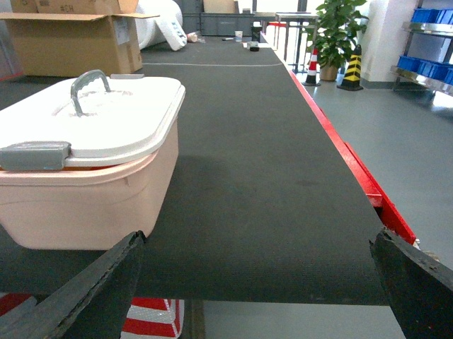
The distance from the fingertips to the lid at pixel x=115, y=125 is 29 cm.
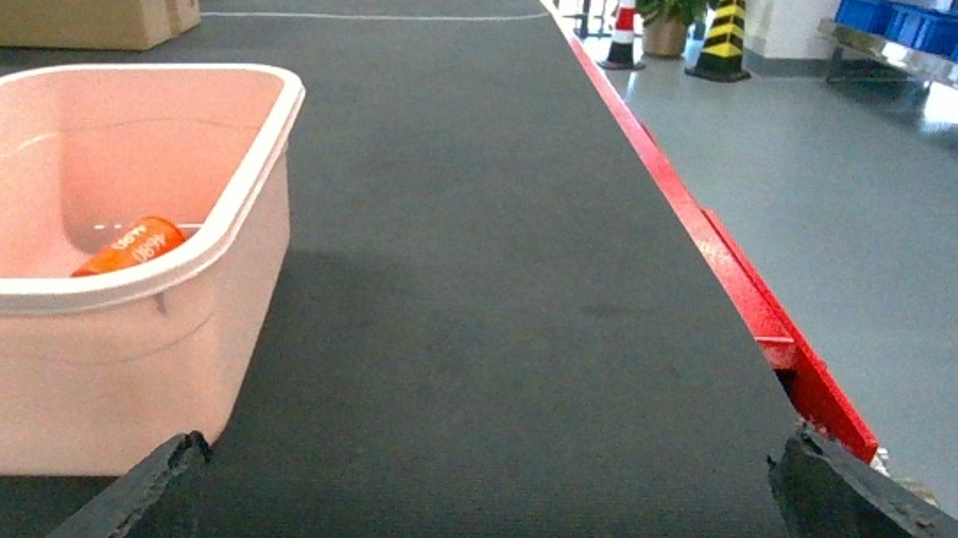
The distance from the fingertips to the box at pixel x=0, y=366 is 30 cm.
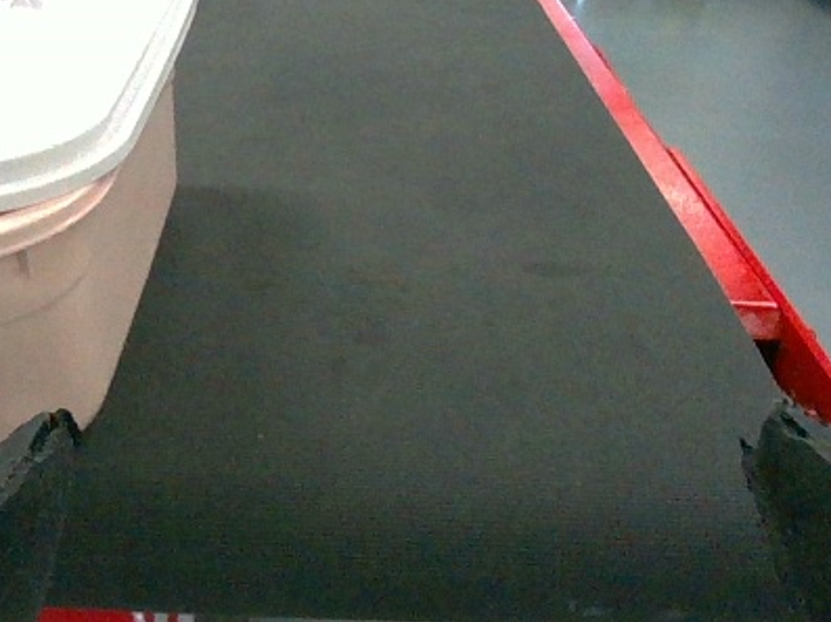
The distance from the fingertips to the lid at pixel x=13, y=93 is 29 cm.
